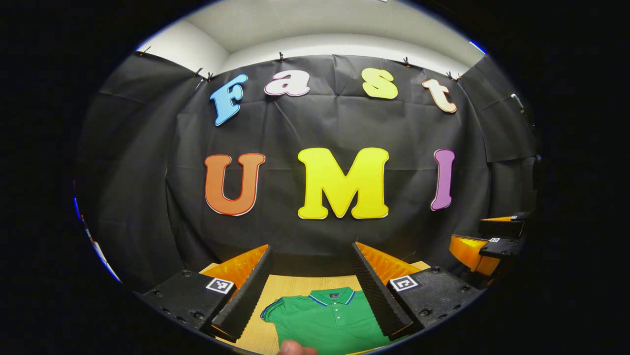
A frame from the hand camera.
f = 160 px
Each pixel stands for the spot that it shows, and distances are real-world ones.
So how far is the spot at pixel x=392, y=220 from the spot at pixel x=374, y=115? A rough figure will do. Reply in plain English.
Taking depth into account, the spot at pixel x=392, y=220 and the spot at pixel x=374, y=115 are 52 cm apart.
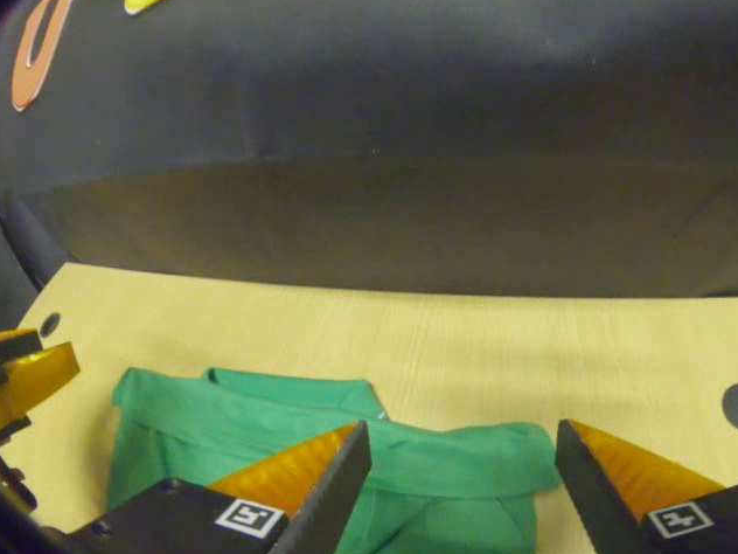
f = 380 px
So how far is the spot at pixel x=294, y=171 from the spot at pixel x=381, y=249? A rough figure will do. Reply in plain English.
Taking depth into account, the spot at pixel x=294, y=171 and the spot at pixel x=381, y=249 are 10 cm apart.
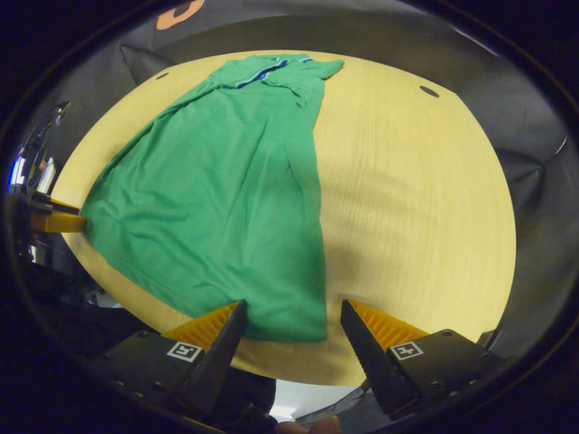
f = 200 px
So how far is the spot at pixel x=266, y=156 from the spot at pixel x=169, y=251? A rough figure will do. Reply in plain English.
Taking depth into account, the spot at pixel x=266, y=156 and the spot at pixel x=169, y=251 are 14 cm apart.
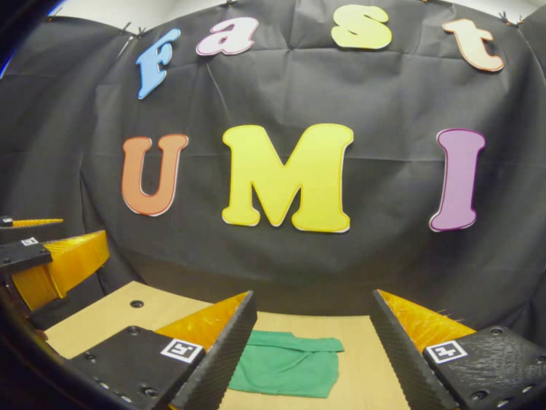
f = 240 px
So how far is the spot at pixel x=453, y=191 from the spot at pixel x=275, y=165? A rough figure will do. Reply in plain English.
Taking depth into account, the spot at pixel x=453, y=191 and the spot at pixel x=275, y=165 are 48 cm apart.
